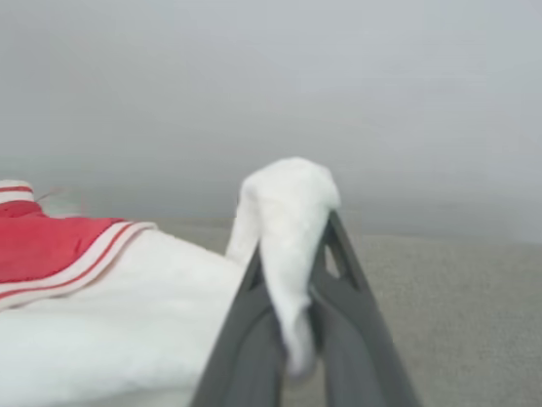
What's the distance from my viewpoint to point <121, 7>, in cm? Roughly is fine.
47 cm.
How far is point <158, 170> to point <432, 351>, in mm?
403 mm.
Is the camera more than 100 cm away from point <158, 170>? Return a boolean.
False
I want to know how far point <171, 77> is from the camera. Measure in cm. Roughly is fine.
52 cm.
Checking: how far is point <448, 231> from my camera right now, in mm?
639 mm.
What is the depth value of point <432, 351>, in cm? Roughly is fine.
37 cm.
